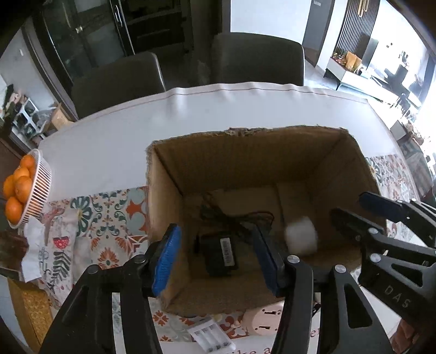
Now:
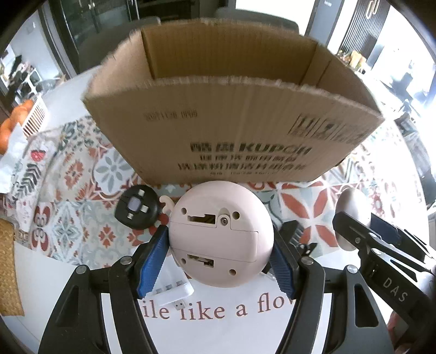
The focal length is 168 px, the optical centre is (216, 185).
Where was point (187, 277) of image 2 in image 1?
[230, 338]
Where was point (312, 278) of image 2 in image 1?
on the gripper
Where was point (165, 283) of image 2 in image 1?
[215, 344]
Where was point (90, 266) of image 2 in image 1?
hidden
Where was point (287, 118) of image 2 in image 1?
hidden
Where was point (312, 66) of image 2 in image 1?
[337, 159]
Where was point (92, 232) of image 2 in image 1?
hidden
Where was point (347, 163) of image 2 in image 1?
hidden
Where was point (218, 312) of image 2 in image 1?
out of view
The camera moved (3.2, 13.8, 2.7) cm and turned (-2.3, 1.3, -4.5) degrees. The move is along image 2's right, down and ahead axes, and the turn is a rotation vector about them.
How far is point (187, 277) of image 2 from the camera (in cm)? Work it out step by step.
Same point in image 1: (230, 338)
Lens distortion: too large to triangulate
Depth by eye: about 16.9 cm
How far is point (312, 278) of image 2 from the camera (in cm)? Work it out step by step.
Same point in image 1: it moves with the camera, so can't triangulate
Depth by eye: about 5.8 cm
